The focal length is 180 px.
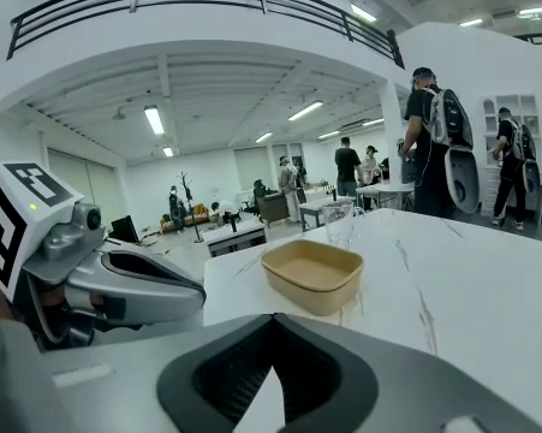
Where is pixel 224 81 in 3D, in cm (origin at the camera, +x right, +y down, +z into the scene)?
(-77.2, -222.3, 258.3)

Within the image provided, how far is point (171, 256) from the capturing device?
3585mm

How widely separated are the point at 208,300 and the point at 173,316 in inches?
8.33

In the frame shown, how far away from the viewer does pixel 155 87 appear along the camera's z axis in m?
2.174

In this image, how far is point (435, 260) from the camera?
0.279m

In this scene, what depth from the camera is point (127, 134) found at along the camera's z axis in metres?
3.388

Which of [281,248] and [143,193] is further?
[143,193]

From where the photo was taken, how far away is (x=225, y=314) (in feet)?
0.883

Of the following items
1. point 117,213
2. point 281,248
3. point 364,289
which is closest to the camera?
point 364,289

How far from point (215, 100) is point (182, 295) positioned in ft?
13.128

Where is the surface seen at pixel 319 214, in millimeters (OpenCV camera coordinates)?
(600, -26, 2222)

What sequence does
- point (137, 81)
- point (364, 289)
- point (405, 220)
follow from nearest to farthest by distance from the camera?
point (364, 289) → point (405, 220) → point (137, 81)

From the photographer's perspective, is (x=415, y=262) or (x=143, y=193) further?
(x=143, y=193)

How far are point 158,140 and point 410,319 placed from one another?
5.706m

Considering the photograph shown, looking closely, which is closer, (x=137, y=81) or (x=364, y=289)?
(x=364, y=289)

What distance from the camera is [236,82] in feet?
8.860

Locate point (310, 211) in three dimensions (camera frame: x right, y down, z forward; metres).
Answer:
(0.520, -0.074, 2.347)

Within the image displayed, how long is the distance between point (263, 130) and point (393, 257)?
18.231ft

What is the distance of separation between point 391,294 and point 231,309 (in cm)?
26.2

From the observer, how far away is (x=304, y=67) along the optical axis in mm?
2249

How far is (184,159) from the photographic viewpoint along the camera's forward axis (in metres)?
5.248

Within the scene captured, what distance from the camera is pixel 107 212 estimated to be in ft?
12.458

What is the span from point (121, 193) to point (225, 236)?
4.955 metres
